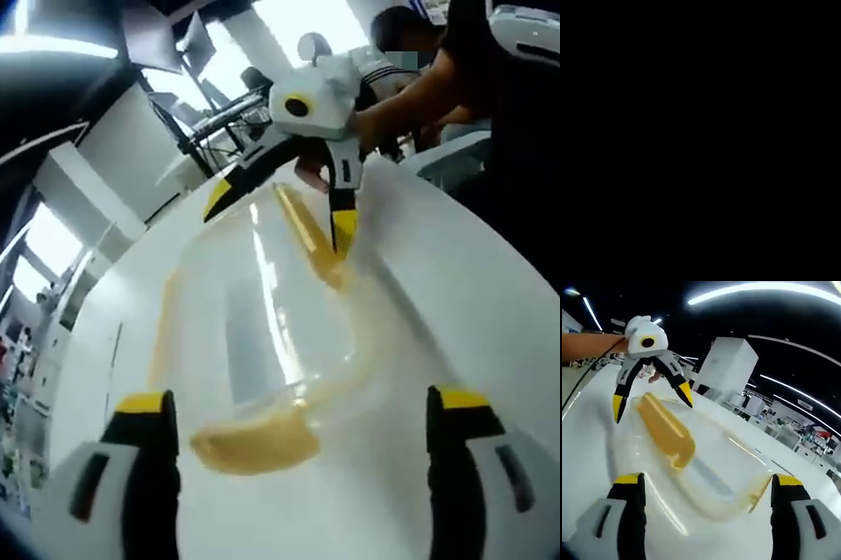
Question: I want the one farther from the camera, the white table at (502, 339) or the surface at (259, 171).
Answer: surface at (259, 171)

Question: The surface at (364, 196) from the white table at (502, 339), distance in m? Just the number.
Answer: 0.213

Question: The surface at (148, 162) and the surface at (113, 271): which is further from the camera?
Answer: surface at (148, 162)

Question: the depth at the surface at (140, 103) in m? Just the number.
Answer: 3.252

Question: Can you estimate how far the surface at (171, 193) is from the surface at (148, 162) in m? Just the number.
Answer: 0.872

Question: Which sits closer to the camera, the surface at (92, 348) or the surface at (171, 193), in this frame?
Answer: surface at (92, 348)

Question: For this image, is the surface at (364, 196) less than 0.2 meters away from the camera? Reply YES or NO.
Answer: NO

